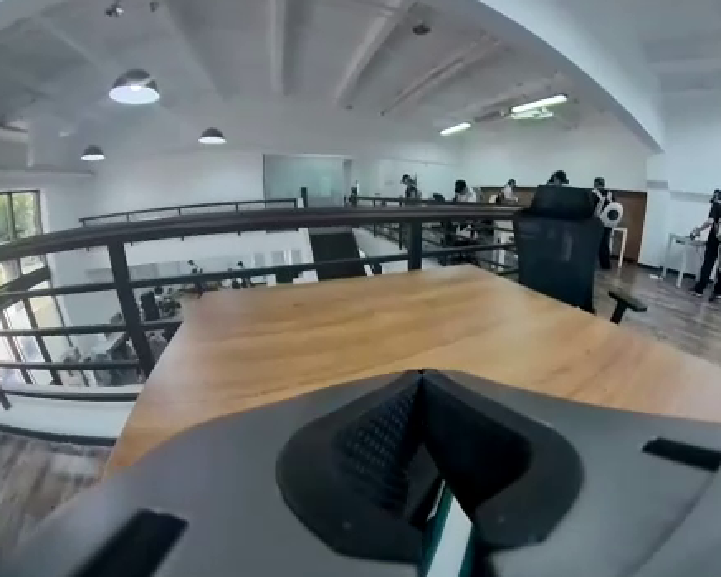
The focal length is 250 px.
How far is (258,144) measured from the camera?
517.1 centimetres

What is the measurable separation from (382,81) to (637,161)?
5.263 m

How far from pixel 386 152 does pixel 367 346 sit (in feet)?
20.963

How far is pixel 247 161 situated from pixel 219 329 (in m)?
6.013

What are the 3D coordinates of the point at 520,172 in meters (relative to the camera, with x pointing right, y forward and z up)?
(3.487, 4.417, 2.563)

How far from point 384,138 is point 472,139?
2.321 meters

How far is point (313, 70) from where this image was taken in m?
3.956

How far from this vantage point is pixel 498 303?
63.7cm

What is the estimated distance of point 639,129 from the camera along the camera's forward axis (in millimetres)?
1464

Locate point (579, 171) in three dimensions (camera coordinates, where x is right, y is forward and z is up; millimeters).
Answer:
(4159, 3291, 2215)

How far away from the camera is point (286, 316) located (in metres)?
0.632

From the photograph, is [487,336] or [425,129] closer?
[487,336]

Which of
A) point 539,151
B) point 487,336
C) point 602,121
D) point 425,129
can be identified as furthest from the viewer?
point 425,129

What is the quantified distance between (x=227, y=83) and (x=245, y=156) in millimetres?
1661

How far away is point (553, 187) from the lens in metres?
0.957

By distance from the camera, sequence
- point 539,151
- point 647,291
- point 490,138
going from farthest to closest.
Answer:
point 490,138
point 539,151
point 647,291

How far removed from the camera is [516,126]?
416.1cm

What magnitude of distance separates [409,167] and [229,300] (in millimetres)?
6245

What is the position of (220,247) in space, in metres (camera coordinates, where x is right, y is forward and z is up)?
(-3.151, 5.439, 0.841)

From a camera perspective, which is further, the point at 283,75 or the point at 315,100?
the point at 315,100

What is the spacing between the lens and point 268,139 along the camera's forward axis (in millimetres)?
5191

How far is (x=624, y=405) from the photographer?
0.244 meters

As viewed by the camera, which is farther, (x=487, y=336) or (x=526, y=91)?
(x=526, y=91)
